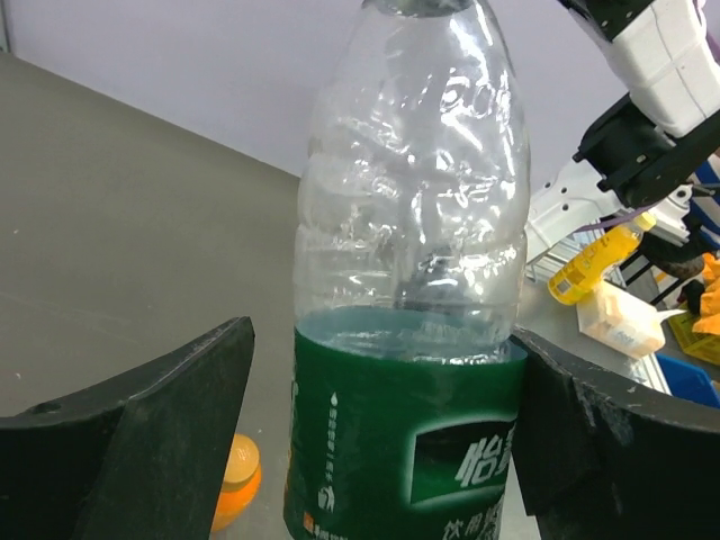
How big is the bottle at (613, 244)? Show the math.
Physical size ≈ 22.4 cm
Edge pixels: (555, 298), (648, 213)
Apparent size = sqrt((648 - 555)^2 + (298 - 213)^2) = 126 px
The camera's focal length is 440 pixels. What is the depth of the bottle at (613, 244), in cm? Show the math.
Depth = focal length * physical size / apparent size = 440 * 22.4 / 126 = 78.2 cm
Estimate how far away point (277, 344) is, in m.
0.56
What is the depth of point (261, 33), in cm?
66.8
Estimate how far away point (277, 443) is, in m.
0.48
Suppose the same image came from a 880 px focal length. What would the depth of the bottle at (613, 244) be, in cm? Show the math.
Depth = focal length * physical size / apparent size = 880 * 22.4 / 126 = 156.4 cm
